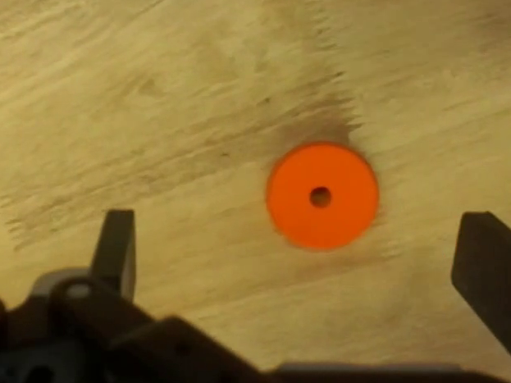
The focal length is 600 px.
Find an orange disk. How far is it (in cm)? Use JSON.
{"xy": [323, 193], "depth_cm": 21.0}
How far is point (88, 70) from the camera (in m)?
0.22
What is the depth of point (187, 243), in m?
0.22
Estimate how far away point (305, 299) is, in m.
0.22
